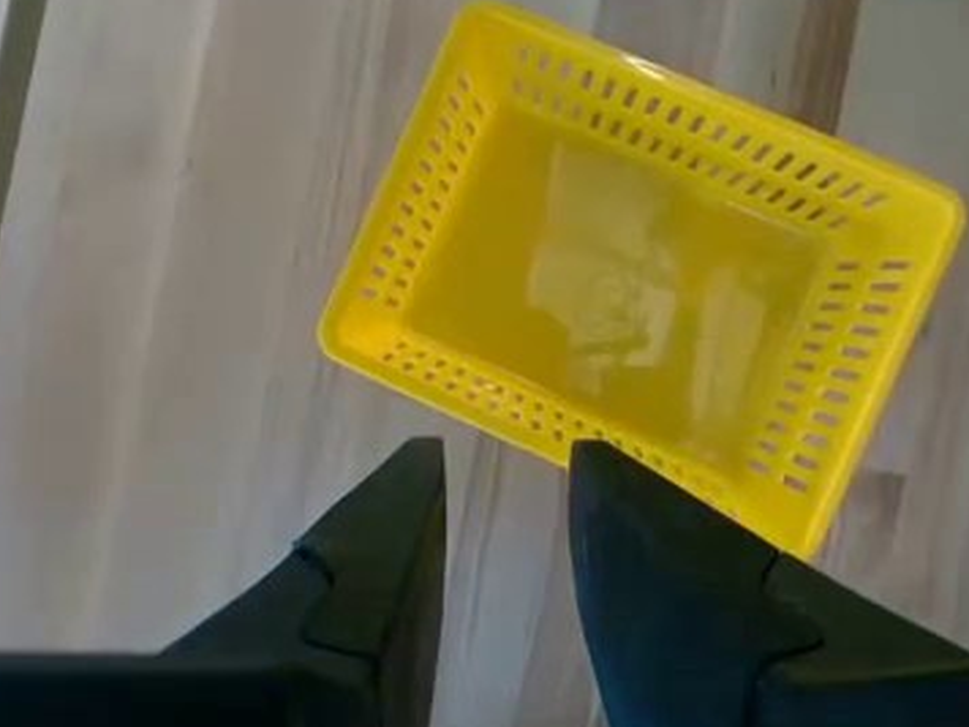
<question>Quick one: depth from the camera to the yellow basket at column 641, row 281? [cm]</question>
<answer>30.3 cm.</answer>
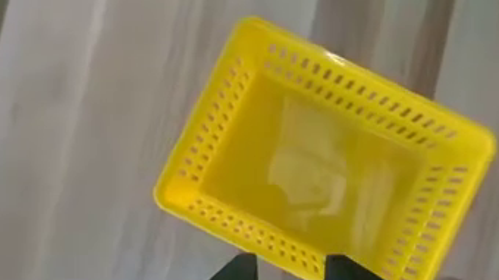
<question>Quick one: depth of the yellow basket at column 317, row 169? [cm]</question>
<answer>30.7 cm.</answer>
